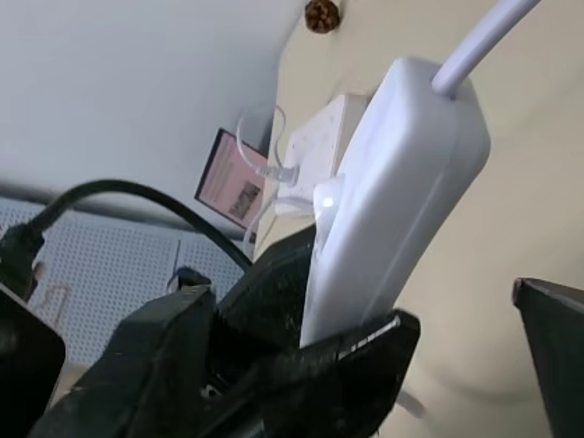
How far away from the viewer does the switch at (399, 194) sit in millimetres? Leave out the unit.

78

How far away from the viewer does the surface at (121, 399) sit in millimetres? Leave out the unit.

63

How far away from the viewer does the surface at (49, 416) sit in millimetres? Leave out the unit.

62

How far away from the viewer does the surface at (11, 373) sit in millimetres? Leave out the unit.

141

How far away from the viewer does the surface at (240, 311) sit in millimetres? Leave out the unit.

139

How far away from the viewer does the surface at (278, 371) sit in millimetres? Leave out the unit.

101

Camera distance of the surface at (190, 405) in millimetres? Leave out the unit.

83

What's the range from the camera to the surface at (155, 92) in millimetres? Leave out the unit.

883

